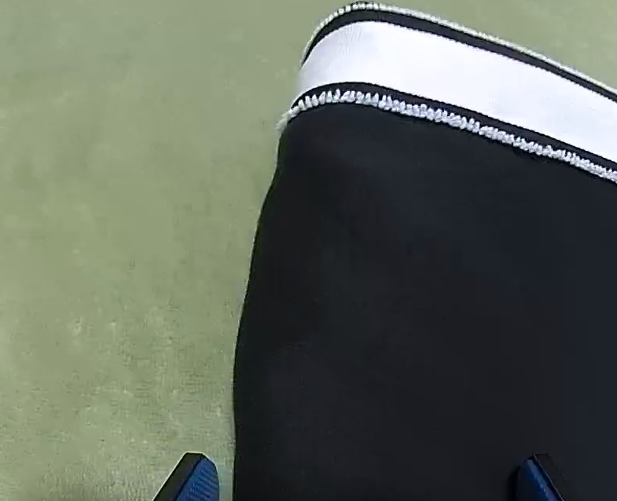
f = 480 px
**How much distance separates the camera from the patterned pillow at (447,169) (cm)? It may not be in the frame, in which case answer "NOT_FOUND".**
NOT_FOUND

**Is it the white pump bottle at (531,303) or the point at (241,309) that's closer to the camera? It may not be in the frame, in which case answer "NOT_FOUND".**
NOT_FOUND

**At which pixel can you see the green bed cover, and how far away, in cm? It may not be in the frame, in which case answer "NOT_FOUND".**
(22,183), 18.1 centimetres

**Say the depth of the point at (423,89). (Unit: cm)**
About 13.8 centimetres

